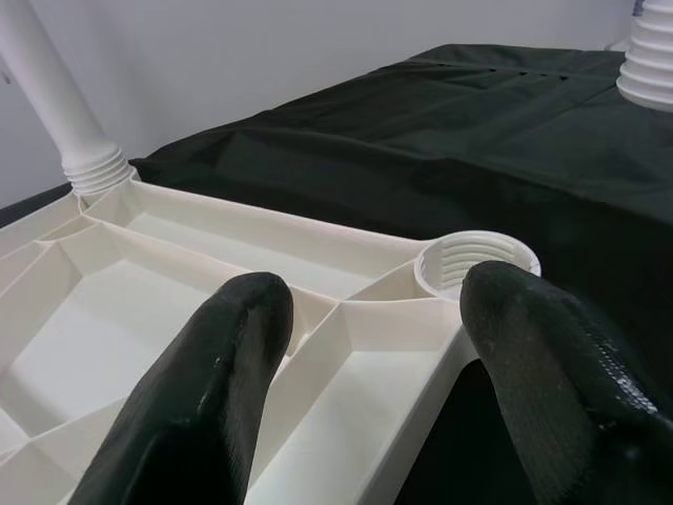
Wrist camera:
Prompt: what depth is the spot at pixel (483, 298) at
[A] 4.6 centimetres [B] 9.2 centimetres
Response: B

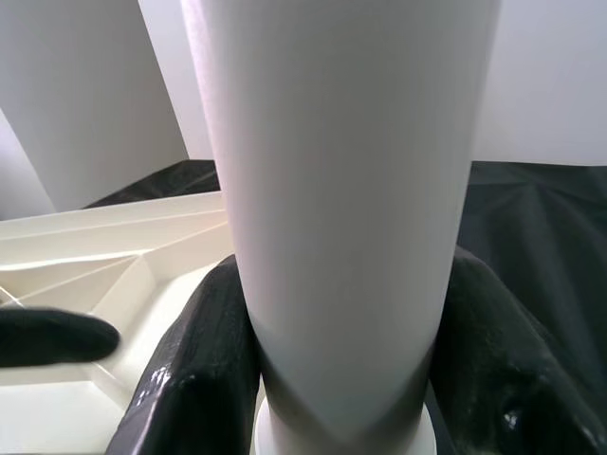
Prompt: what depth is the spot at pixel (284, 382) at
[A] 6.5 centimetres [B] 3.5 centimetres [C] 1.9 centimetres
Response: A

